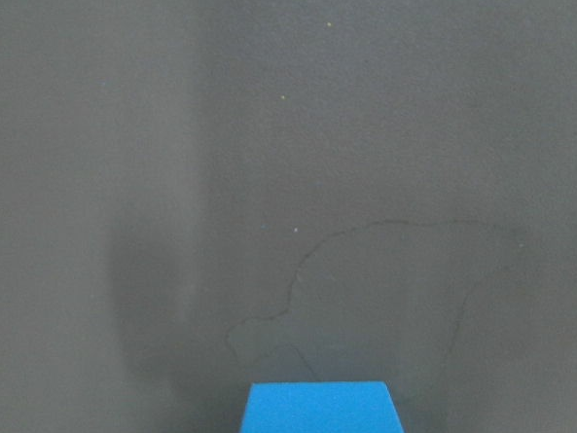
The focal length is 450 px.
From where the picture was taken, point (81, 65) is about 0.162 metres away.
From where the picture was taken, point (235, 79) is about 0.161 metres away.
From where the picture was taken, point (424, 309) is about 0.170 metres away.
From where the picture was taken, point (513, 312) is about 0.169 metres away.
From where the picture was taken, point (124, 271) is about 0.171 metres away.
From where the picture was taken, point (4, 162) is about 0.167 metres away.
